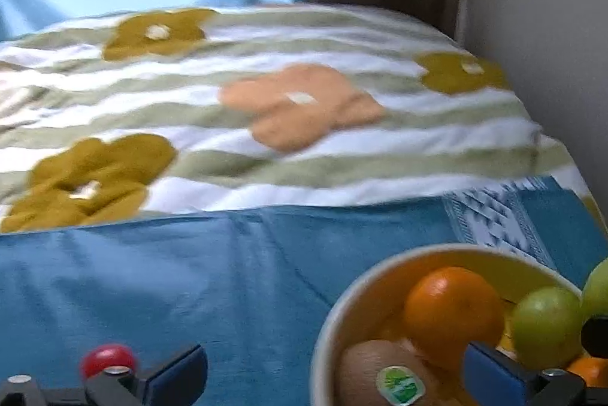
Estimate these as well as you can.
the round orange seen at (454, 312) depth from viewpoint: 231 millimetres
the green sticker seen at (391, 399) breadth: 23 millimetres
closest to lens, the teal cloth seen at (133, 288) or the green sticker seen at (391, 399): The green sticker
Euclidean distance the smaller green fruit seen at (547, 327) to the green sticker seen at (391, 399): 105 millimetres
the smaller green fruit seen at (547, 327) depth from viewpoint: 235 millimetres
